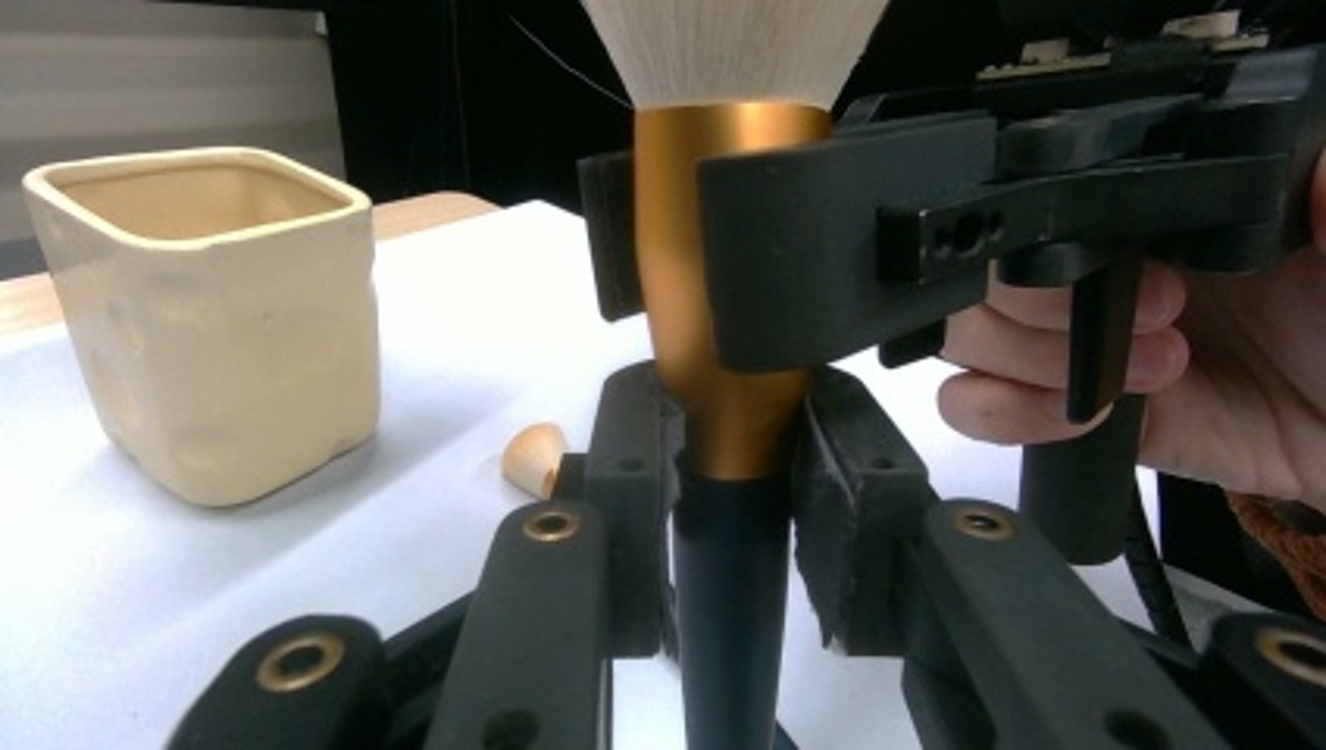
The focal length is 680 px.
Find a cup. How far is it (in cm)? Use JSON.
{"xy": [204, 242], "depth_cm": 19.7}
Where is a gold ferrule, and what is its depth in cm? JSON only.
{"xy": [739, 404], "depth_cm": 8.4}
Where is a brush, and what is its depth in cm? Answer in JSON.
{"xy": [733, 67], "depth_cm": 6.8}
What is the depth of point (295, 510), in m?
0.26
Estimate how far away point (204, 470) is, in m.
0.23
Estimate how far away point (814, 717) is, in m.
0.23
